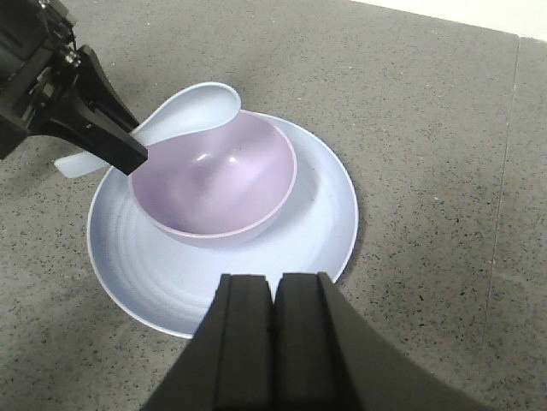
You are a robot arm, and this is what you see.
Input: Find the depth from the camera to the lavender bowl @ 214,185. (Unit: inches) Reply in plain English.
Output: The range from the camera to the lavender bowl @ 214,185 is 15.0 in.
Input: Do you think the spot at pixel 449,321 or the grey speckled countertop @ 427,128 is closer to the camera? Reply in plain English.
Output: Out of the spot at pixel 449,321 and the grey speckled countertop @ 427,128, closest to the camera is the spot at pixel 449,321.
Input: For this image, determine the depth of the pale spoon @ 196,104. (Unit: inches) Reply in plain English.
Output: The pale spoon @ 196,104 lies at roughly 11.9 in from the camera.
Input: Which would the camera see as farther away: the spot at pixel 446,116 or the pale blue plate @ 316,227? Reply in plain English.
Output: Between the spot at pixel 446,116 and the pale blue plate @ 316,227, the object deeper in the scene is the spot at pixel 446,116.
